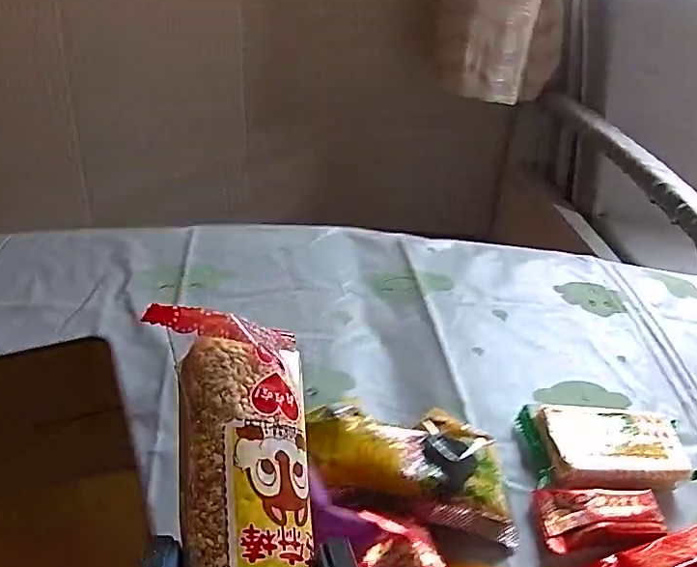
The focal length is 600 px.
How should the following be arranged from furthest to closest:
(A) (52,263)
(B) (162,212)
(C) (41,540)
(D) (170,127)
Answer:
(B) (162,212), (D) (170,127), (A) (52,263), (C) (41,540)

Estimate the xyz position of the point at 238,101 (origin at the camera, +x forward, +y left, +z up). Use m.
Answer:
(1.265, 0.227, 0.409)

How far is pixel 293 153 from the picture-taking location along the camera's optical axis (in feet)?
4.404

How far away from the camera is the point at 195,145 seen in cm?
130.8

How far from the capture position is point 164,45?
117.5cm

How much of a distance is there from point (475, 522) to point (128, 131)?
4.088 ft

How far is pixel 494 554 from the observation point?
0.245m

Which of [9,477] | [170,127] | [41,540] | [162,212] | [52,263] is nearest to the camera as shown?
[41,540]

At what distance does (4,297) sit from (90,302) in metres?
0.073

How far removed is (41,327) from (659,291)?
1.633ft

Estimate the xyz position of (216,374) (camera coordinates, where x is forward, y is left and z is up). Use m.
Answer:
(0.123, 0.028, -0.019)

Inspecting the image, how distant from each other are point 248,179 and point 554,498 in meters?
1.202

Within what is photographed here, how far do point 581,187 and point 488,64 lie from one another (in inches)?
12.18

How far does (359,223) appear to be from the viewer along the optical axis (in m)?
1.456

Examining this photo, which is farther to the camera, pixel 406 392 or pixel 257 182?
pixel 257 182

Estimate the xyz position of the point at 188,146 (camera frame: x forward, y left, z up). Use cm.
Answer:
(130.5, 35.2, 32.3)

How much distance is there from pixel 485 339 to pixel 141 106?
1.102 m

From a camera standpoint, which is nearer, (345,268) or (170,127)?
(345,268)

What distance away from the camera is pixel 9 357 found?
255 mm

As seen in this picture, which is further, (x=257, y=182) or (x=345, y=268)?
(x=257, y=182)

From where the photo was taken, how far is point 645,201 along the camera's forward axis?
1.079 meters

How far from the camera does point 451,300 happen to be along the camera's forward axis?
41.7cm

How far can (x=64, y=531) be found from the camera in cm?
23.1
